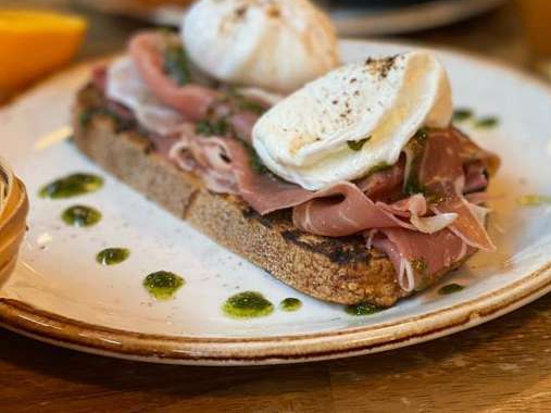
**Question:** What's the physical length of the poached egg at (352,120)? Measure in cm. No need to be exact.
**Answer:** Approx. 7 cm

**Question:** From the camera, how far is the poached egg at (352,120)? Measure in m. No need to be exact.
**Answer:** Approx. 0.49 m

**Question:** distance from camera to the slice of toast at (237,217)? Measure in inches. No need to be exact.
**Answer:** Approx. 20 in

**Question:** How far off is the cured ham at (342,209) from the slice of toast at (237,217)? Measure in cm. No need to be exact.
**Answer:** Approx. 5 cm

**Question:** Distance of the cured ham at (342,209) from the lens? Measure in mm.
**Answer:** Approx. 481 mm

